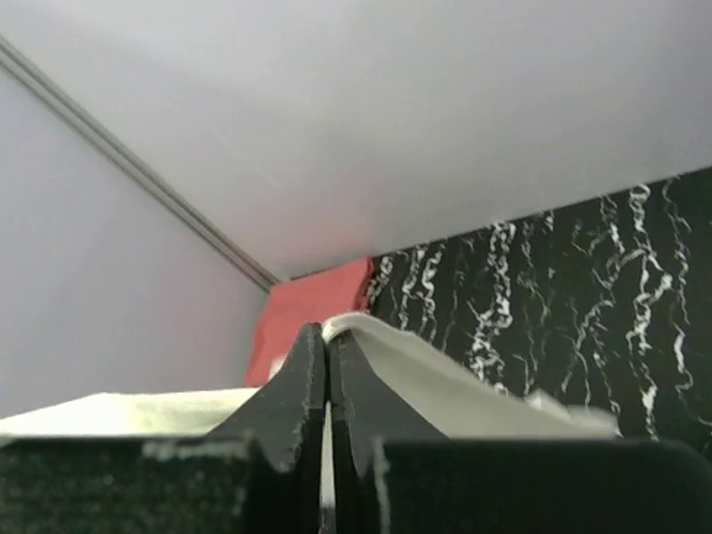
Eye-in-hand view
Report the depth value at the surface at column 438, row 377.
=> 7.9 inches
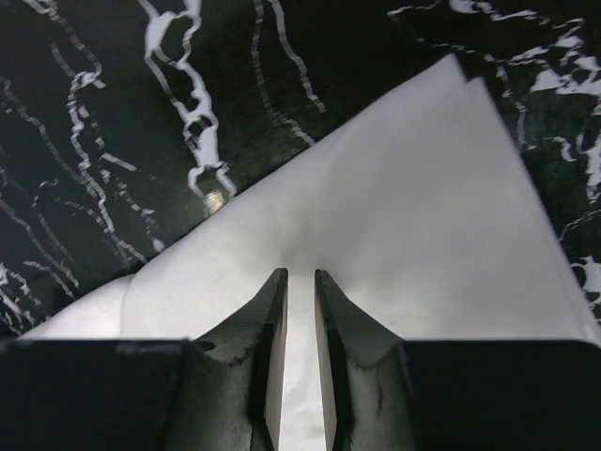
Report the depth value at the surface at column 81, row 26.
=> 5.6 inches
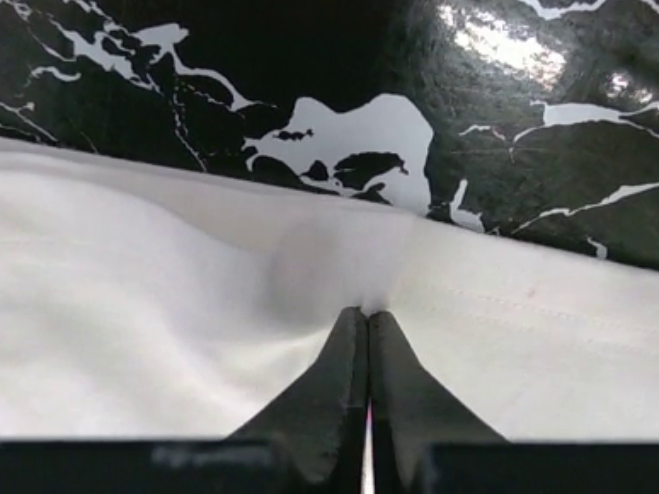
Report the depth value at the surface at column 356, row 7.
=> 5.2 inches
